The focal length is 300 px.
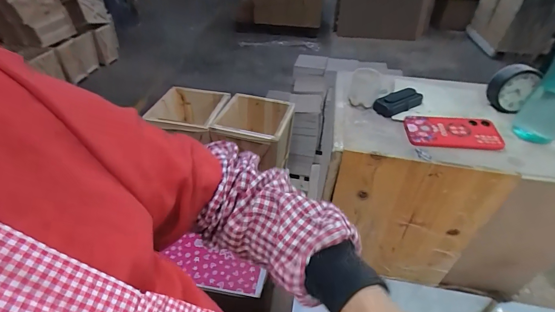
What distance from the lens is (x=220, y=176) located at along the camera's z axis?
0.307 m

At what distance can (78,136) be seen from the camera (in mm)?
181

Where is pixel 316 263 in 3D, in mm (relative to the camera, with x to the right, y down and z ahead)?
(33, 91, 252)

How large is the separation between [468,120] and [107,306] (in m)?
0.644

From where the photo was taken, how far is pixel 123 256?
0.561 ft

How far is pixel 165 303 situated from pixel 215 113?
106.4 centimetres

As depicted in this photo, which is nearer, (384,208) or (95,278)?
(95,278)

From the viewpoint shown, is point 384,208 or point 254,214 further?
point 384,208

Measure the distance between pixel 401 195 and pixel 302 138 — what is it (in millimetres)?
1215

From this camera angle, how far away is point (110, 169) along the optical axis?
0.646 feet

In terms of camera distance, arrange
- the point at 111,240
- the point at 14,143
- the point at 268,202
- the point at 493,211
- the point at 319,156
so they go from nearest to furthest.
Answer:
the point at 14,143, the point at 111,240, the point at 268,202, the point at 493,211, the point at 319,156

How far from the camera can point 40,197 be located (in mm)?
154

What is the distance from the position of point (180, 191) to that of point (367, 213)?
1.478ft

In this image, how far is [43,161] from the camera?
6.21 inches

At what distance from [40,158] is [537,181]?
641 millimetres

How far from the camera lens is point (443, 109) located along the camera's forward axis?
64.7 centimetres

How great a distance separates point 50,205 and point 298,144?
1680mm

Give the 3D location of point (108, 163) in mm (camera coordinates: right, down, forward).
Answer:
(-111, 5, 196)

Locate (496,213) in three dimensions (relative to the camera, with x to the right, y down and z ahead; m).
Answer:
(0.400, 0.104, 0.548)

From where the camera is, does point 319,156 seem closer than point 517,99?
No

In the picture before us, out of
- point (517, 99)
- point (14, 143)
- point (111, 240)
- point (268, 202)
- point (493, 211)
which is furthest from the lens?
point (517, 99)

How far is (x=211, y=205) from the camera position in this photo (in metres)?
0.303

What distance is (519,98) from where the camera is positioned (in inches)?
24.74
